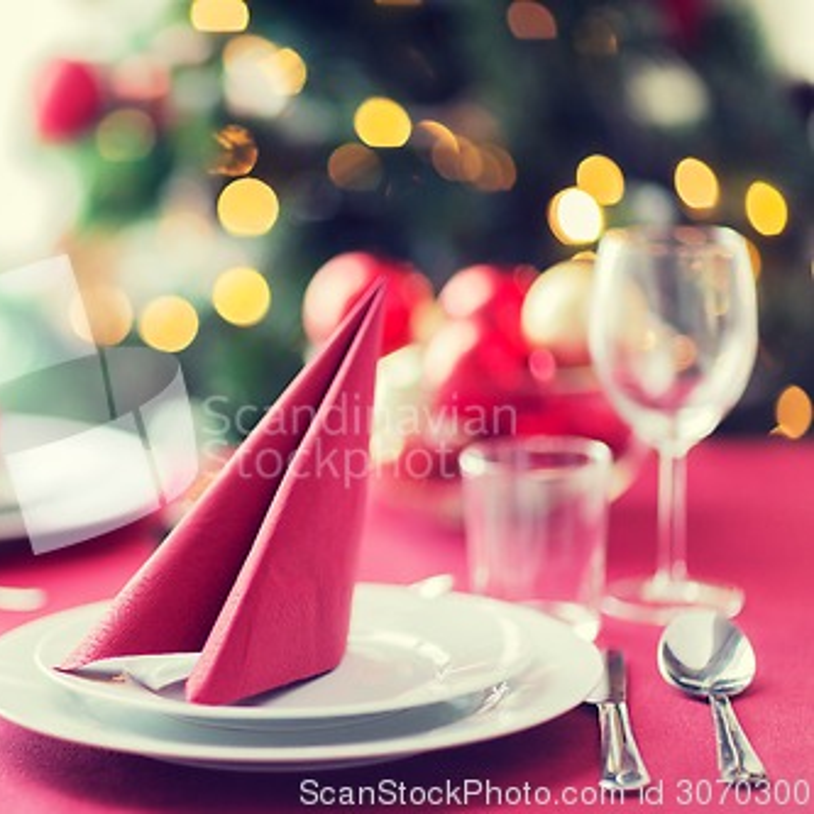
Depth order question: does the cone-shaped napkin at x=265, y=541 come after the wine glass at x=673, y=377 going away from the camera? no
Report the depth value at the white dinner plate at x=304, y=746. (in m) Use a full sentence. Along the camera's viewing axis, the white dinner plate at x=304, y=746 is 1.06 m out.
Depth order question: does point x=367, y=328 come after point x=558, y=526 going away from the camera? no
Checking: how far is point x=451, y=387 from my camera right now? (in m) Use a full sentence. As far as I can tell, point x=451, y=387 is 1.51 m from the camera.
What's the distance from my viewpoint to point x=235, y=504? (in m) Use a full sentence. The distance between the lens and point x=235, y=504 is 1.14 m.
